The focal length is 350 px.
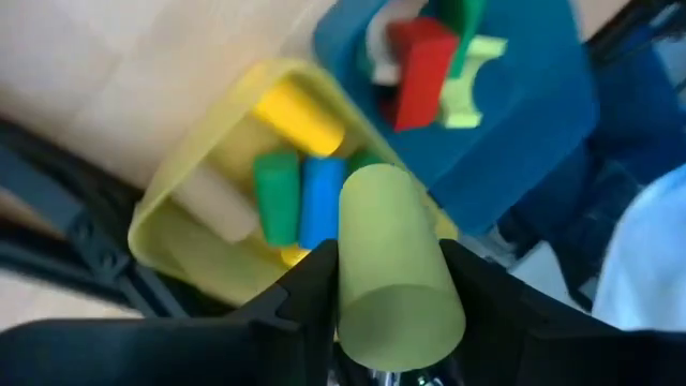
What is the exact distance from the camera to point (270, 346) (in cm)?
4.2

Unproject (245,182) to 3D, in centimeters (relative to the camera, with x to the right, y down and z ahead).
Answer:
(-7.0, -0.9, 24.1)

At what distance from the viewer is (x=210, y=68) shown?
19.6 cm

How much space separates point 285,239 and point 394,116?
11.0 centimetres

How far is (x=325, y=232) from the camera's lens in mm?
226

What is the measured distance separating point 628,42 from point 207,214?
380mm

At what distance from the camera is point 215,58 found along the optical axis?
0.194 m

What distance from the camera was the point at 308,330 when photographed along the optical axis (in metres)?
0.061

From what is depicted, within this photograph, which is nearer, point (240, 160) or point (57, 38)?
point (57, 38)

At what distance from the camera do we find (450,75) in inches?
8.86

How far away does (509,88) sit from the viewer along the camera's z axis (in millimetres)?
290

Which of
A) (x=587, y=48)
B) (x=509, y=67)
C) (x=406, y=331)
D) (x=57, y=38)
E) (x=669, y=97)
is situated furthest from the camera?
(x=669, y=97)

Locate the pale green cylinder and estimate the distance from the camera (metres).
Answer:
[391,271], 0.076 metres

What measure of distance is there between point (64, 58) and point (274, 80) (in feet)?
0.358

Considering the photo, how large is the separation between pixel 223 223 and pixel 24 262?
0.337ft

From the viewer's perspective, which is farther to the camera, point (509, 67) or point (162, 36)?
point (509, 67)

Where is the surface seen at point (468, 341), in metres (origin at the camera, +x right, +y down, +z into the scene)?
(0.028, 0.033, 0.079)

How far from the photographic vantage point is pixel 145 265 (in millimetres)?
169
